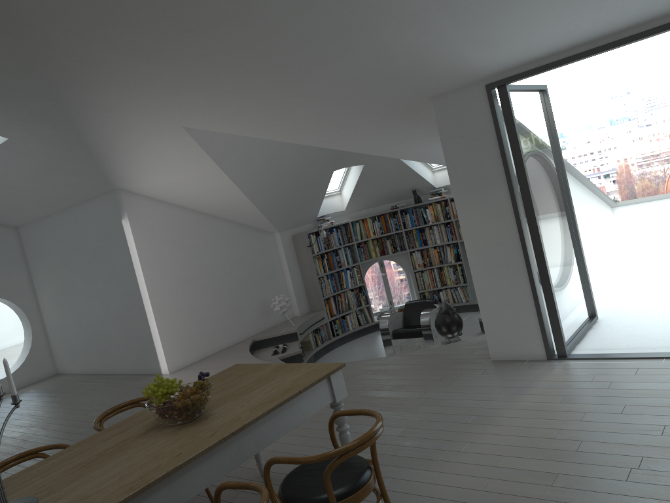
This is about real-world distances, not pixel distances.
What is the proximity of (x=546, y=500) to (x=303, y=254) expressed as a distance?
7.19 metres

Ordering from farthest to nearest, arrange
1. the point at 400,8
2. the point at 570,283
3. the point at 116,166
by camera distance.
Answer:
1. the point at 570,283
2. the point at 116,166
3. the point at 400,8

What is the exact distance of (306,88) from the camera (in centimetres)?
508

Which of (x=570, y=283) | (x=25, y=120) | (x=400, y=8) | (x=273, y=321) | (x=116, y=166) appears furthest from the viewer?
(x=570, y=283)

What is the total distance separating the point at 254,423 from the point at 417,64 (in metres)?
3.08

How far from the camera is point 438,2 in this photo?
3924 millimetres

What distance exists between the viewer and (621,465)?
3.15 metres

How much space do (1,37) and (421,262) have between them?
7552 mm

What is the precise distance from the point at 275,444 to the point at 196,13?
331 cm

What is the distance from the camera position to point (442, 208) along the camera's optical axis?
33.3 ft

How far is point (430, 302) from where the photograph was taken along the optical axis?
28.1 feet

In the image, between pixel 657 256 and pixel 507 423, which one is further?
pixel 657 256

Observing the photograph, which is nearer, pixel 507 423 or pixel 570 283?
pixel 507 423

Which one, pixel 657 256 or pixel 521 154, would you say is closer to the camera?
pixel 521 154

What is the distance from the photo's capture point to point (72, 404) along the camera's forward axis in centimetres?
759

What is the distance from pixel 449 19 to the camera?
13.5 feet

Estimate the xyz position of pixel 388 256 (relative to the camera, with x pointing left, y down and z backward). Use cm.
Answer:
(-97, 40, -1047)

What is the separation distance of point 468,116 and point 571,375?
228cm

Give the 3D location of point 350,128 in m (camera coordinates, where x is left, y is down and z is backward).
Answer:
(-0.16, -1.06, -5.85)

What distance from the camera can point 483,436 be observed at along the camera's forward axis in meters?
3.88

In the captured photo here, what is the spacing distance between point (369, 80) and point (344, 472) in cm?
327

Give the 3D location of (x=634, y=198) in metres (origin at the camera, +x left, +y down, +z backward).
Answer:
(-10.44, -1.25, -20.23)

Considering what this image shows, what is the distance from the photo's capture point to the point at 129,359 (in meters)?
8.53
